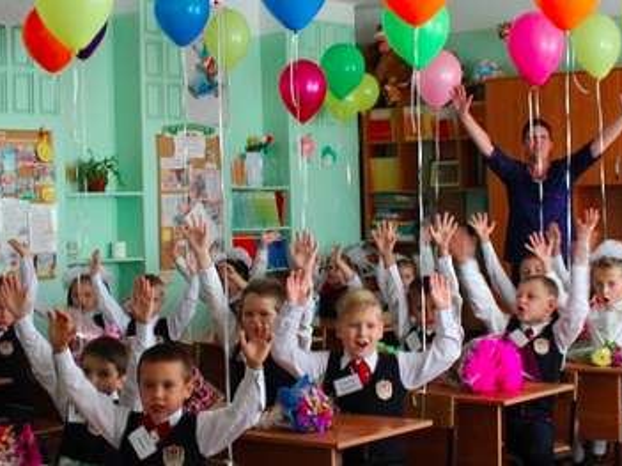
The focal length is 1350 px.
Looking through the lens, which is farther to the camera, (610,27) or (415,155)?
(415,155)

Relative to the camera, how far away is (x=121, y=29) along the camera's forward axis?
30.3 feet

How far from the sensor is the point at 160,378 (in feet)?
13.7

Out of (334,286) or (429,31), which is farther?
(334,286)

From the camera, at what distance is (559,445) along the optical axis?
5877 mm

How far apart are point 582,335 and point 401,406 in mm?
1694

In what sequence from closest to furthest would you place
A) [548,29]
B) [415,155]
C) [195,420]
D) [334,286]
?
[195,420], [548,29], [334,286], [415,155]

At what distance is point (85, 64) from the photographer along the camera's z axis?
29.7ft

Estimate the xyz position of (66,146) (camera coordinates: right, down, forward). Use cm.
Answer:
(-160, -57, 880)

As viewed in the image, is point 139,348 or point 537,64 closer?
point 139,348

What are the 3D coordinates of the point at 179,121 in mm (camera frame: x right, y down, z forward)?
(-918, -782, 9446)

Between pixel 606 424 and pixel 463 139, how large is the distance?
14.6 ft

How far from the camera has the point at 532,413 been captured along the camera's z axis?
5.81 m

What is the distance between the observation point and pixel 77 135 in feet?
29.4

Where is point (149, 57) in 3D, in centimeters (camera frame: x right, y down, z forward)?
(-110, -120, 918)

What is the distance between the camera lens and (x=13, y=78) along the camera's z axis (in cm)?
837

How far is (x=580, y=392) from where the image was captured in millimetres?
6208

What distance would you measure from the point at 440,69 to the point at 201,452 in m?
4.27

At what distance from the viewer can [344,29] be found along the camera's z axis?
1061cm

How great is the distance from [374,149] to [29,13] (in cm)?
389

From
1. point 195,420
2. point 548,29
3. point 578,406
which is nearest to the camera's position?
point 195,420

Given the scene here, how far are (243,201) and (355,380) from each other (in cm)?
500

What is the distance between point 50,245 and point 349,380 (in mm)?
3996
